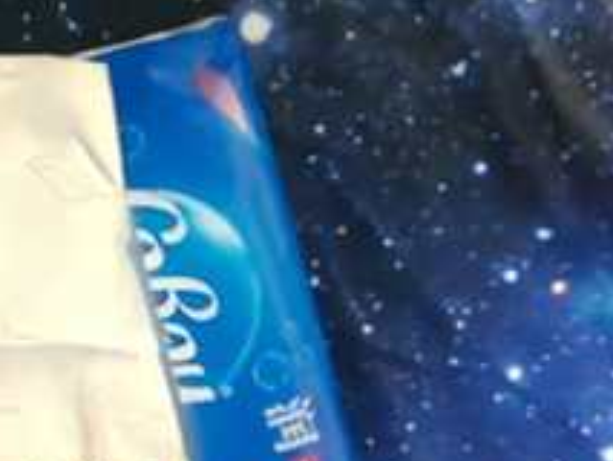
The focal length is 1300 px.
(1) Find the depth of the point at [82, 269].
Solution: Maybe 33.6 centimeters.
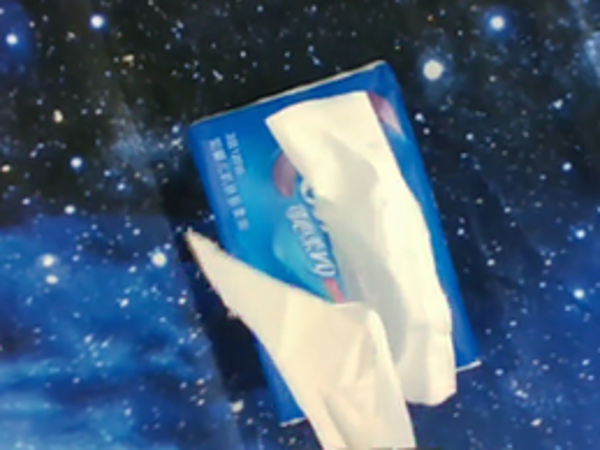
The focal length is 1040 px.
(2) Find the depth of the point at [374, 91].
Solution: Maybe 44.5 centimeters.
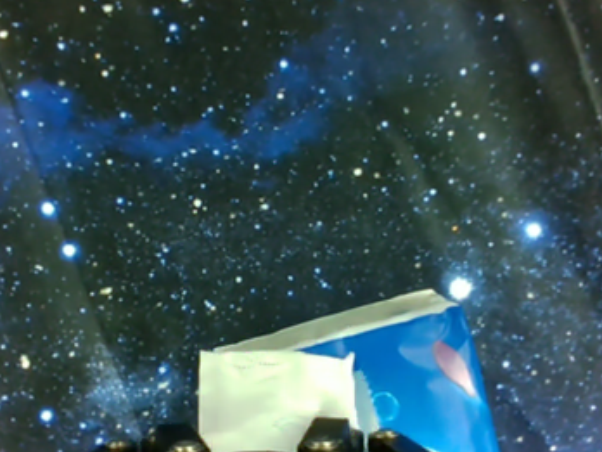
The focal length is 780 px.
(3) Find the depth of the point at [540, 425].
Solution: Maybe 32.7 centimeters.
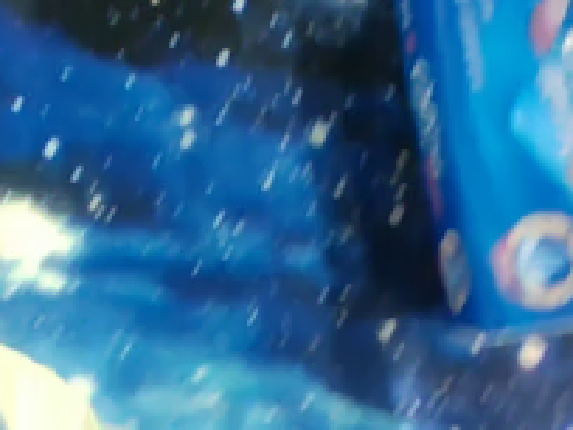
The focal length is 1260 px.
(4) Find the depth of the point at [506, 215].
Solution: Maybe 45.5 centimeters.
